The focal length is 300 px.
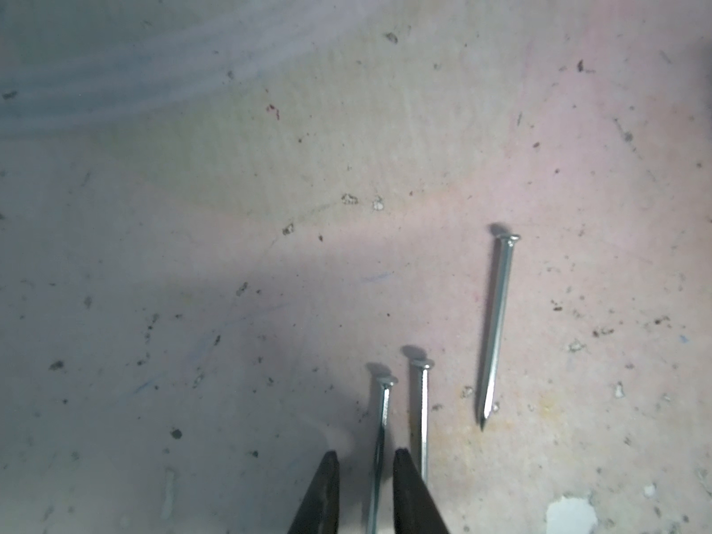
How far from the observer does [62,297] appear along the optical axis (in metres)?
0.092

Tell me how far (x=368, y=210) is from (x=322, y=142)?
24 mm

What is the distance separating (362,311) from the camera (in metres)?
0.095

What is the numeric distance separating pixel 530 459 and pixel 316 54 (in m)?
0.140

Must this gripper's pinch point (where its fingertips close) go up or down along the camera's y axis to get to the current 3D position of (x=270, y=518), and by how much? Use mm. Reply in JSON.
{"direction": "down", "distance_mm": 19}

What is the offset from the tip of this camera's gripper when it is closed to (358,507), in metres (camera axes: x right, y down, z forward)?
(-0.002, 0.017, 0.001)

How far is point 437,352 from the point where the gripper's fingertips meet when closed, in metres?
0.038

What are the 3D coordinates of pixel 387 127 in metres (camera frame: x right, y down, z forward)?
(0.010, -0.041, 0.096)

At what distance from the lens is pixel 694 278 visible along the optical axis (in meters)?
0.098

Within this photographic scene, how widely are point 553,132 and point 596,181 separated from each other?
0.068ft

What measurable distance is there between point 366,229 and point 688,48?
0.119 meters

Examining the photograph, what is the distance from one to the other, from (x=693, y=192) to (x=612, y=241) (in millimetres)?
32

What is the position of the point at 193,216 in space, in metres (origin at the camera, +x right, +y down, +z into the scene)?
(-0.049, -0.014, 0.094)

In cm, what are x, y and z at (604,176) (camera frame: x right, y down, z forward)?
(8.2, -2.8, 9.8)

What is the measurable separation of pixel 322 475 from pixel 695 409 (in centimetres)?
12.9

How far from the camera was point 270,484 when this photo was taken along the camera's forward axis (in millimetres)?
92

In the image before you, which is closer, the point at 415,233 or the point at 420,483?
the point at 420,483

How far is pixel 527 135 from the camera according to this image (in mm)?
97

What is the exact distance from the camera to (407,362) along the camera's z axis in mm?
94

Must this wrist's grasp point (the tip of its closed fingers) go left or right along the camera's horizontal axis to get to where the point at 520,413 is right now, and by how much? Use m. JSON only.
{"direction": "right", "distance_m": 0.052}

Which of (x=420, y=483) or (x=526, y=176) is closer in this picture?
(x=420, y=483)

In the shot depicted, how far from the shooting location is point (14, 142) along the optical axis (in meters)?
0.093

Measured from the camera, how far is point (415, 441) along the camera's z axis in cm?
9.4

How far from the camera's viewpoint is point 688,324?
0.098 m

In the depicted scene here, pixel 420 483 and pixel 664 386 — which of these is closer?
pixel 420 483
